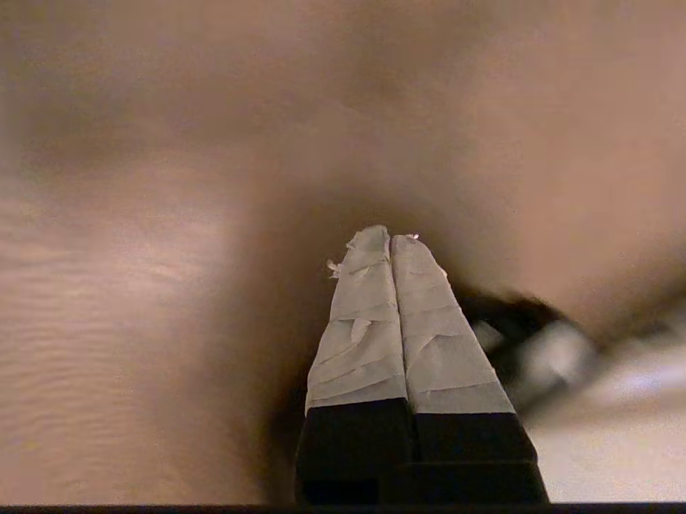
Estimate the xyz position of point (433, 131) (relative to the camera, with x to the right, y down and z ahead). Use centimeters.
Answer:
(12.8, -17.7, 65.7)

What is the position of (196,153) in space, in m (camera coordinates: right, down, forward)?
(-0.156, -0.110, 0.492)

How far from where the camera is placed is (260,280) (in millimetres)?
614

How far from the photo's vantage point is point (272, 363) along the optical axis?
695 millimetres

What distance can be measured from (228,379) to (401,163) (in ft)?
1.30

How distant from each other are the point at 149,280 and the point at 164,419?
0.22m

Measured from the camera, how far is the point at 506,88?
69.5 cm

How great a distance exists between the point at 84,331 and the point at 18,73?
0.27 metres

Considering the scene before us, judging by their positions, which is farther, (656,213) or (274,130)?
(656,213)

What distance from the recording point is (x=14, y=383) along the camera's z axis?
498 millimetres

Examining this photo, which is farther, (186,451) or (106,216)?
(186,451)

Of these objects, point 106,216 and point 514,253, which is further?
point 514,253

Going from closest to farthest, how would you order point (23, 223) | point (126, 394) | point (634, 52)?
point (23, 223), point (126, 394), point (634, 52)

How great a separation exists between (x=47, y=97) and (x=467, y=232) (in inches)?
24.79

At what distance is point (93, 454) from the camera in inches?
23.50

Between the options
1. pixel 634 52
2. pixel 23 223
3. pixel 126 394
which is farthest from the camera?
pixel 634 52

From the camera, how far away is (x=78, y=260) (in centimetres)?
47.7

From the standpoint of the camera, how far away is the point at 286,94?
515 mm

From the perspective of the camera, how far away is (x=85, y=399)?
1.815ft

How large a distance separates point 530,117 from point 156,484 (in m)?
0.82

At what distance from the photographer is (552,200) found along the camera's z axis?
2.962 feet

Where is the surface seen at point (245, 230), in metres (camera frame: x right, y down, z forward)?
(-0.119, -0.032, 0.566)

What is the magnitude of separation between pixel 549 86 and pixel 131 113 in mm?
632
